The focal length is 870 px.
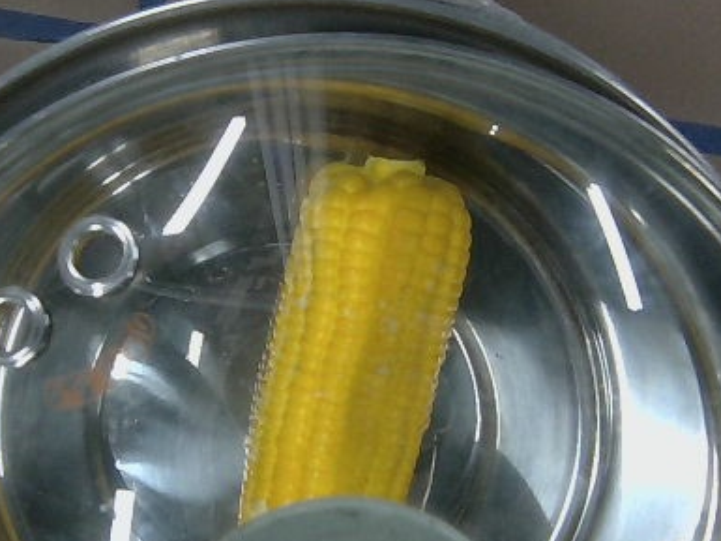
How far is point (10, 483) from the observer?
0.252 metres

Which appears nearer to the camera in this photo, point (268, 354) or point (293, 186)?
point (293, 186)

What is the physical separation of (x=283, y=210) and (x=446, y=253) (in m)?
0.048

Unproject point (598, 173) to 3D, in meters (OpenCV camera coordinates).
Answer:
(0.057, -0.023, 0.217)

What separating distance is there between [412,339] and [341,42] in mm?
80

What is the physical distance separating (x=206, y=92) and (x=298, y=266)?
0.182 ft

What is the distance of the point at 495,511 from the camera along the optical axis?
290 mm

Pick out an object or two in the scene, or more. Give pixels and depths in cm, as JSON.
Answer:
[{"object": "corn", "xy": [360, 332], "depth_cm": 22.9}]

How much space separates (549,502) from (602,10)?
0.175m

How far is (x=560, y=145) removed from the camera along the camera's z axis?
0.710ft

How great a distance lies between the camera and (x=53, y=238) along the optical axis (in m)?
0.226

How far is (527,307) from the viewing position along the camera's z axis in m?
0.270

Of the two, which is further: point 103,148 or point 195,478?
point 195,478

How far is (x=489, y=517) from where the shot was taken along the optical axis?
29.0cm

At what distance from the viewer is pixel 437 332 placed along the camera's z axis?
238mm

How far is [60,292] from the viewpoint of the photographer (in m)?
0.243

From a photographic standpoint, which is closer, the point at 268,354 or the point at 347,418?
the point at 347,418

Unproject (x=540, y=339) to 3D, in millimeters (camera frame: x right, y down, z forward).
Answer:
(55, 21, 273)
